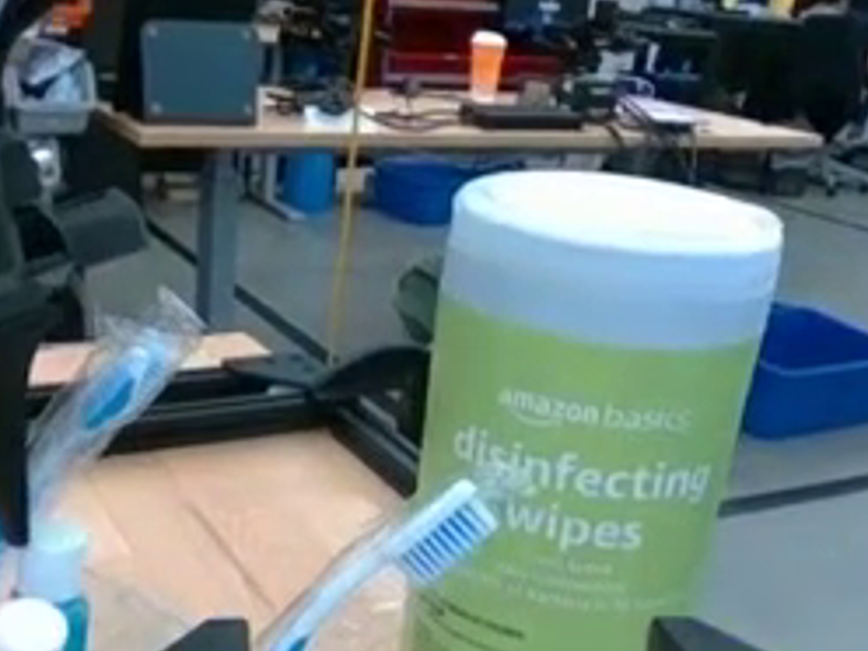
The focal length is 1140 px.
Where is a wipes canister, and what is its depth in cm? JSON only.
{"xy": [589, 498], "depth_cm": 35.3}
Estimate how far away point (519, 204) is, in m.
0.35
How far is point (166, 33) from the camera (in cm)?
208.5
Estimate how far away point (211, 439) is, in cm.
68.9
